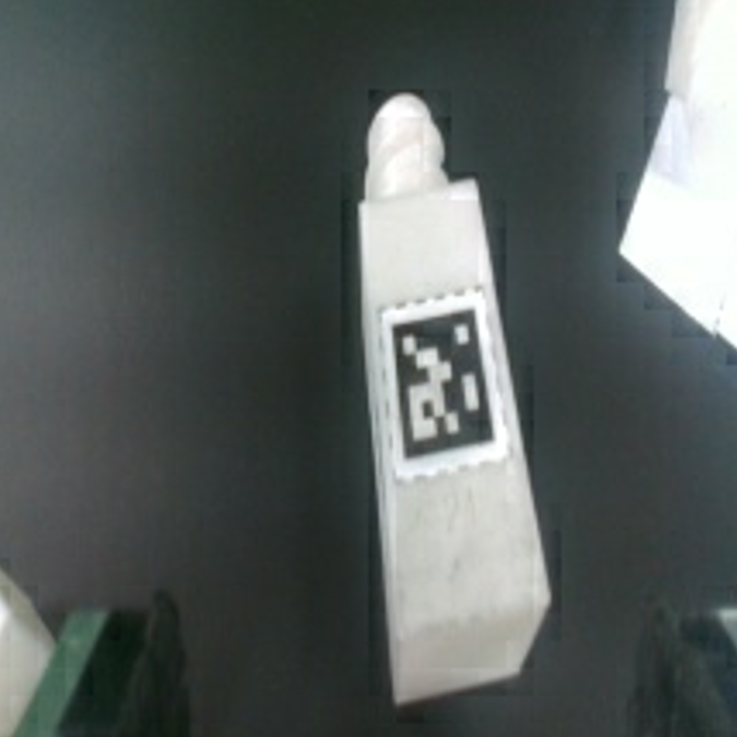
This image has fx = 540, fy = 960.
pixel (673, 156) vs pixel (476, 470) nearer - pixel (476, 470)
pixel (277, 301) depth - 6.5 inches
shallower of pixel (466, 353) and pixel (731, 29) - pixel (466, 353)
